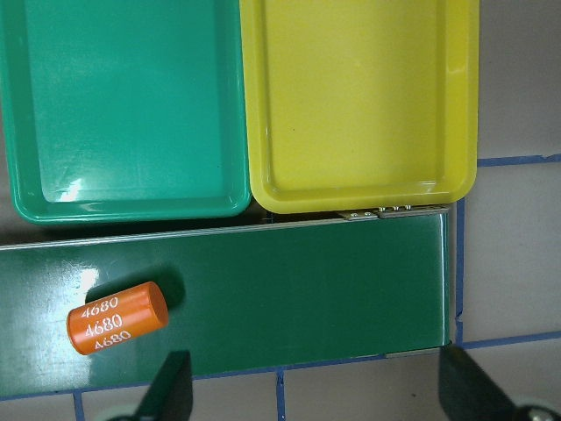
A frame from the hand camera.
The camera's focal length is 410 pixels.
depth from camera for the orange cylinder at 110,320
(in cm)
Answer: 38.6 centimeters
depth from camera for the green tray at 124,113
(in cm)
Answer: 44.7 centimeters
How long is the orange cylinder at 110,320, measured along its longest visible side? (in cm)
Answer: 9.2 centimeters
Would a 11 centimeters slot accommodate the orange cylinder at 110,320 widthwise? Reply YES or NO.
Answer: YES
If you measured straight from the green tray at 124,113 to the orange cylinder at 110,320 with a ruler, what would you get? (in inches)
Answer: 8.6 inches
